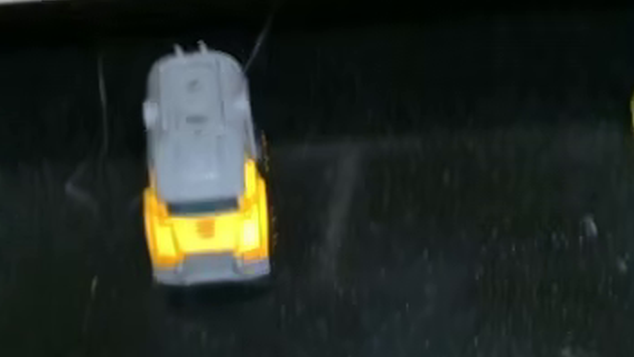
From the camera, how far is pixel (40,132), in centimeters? 33.3 cm
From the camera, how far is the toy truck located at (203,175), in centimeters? 24.7 cm
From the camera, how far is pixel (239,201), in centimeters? 25.0 cm
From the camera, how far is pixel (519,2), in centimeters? 42.7 cm
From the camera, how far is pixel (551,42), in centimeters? 40.9 cm
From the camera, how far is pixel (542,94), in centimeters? 38.5 cm
